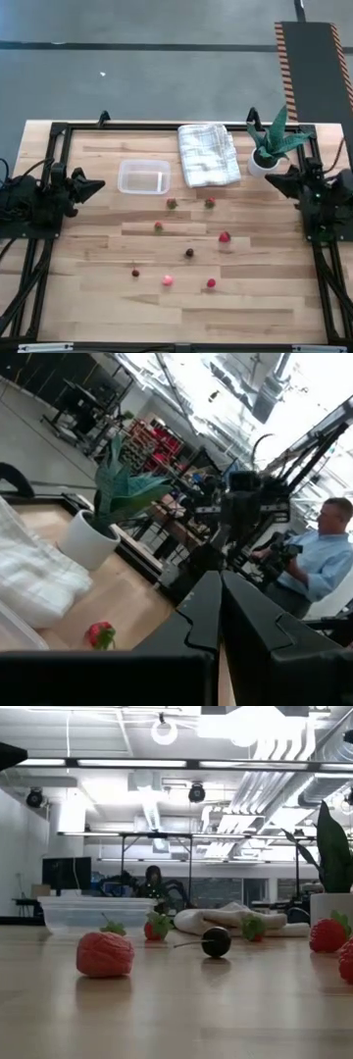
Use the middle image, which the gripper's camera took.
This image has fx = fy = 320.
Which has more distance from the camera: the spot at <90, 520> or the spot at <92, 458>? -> spot at <92, 458>
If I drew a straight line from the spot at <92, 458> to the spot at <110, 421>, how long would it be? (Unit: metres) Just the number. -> 0.73
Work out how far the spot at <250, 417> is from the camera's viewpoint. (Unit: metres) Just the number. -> 4.83
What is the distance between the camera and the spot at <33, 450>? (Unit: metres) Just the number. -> 4.44
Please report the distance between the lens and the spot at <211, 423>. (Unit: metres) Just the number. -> 4.95
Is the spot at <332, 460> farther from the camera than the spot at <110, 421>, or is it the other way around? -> spot at <110, 421>
